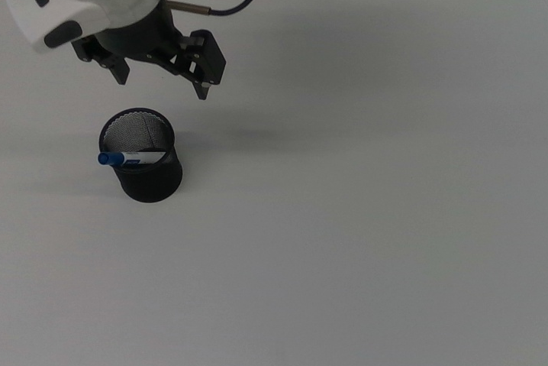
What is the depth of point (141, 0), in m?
0.562
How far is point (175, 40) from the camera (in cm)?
65.3
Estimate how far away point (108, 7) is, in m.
0.549
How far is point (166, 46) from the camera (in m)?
0.650
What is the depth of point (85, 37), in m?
0.671
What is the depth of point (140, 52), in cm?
62.5
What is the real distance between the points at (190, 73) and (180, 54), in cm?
2.3
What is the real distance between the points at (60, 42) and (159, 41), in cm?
9.5
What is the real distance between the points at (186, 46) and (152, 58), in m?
0.036
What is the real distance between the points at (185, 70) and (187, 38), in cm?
4.1
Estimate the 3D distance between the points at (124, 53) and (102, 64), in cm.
9.8
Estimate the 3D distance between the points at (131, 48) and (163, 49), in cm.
4.4
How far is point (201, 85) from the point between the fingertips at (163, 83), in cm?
5.8
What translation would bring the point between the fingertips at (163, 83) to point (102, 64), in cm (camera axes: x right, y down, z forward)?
-5.5, -1.3, -4.0
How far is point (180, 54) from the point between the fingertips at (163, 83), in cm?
7.0
